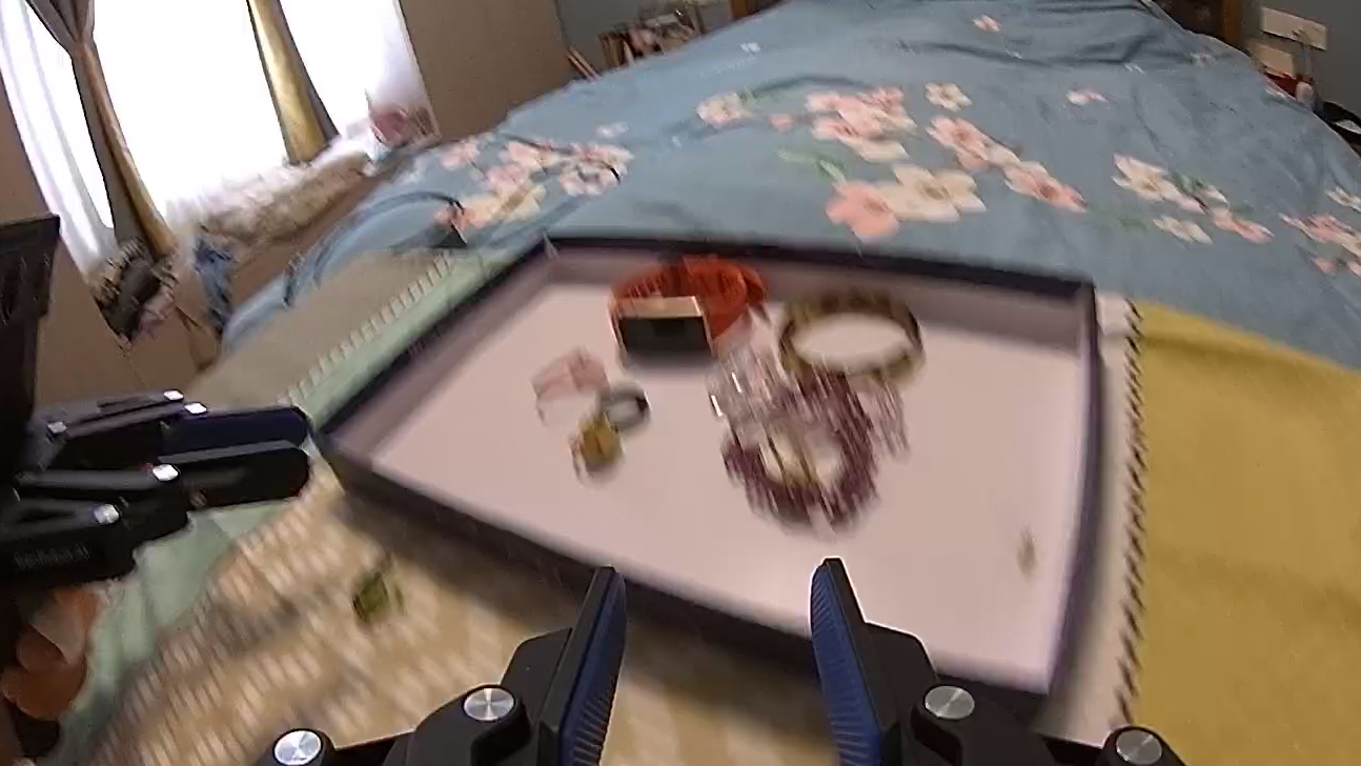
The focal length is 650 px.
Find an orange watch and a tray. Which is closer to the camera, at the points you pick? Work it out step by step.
Orange watch: at (678, 307), depth ≈ 27.6 cm
Tray: at (971, 549), depth ≈ 18.7 cm
Depths: 18.7 < 27.6
Closer: tray
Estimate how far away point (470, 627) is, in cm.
19.9
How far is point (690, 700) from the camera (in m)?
0.168
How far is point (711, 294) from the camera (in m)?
0.321
